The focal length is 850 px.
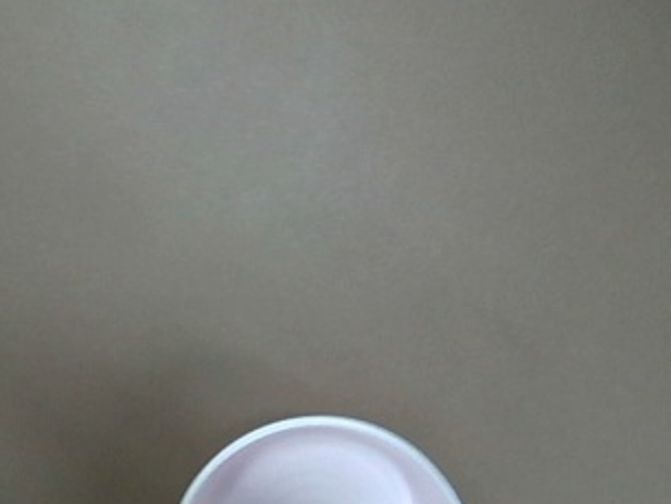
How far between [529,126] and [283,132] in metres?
0.104

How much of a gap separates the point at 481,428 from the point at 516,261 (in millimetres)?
73

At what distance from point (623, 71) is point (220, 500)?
248 mm

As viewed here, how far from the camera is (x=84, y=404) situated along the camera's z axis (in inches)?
13.95

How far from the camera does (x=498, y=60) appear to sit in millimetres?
375

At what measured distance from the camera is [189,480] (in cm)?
36.1

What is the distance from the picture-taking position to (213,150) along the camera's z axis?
14.21 inches

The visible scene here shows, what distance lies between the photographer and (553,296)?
0.379 metres

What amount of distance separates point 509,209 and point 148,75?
16.4 cm

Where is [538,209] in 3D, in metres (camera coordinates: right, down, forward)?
(0.084, -0.018, 0.377)

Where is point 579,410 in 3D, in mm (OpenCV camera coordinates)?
(103, 68, 380)

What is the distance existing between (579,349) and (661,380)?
0.037 metres

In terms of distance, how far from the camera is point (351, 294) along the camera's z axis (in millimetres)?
369

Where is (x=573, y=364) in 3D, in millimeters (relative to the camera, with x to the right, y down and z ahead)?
(100, 48, 380)

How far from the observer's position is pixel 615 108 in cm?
38.1

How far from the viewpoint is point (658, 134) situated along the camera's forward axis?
383mm

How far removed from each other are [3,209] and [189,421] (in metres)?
0.122

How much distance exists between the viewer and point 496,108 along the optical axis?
1.230 feet
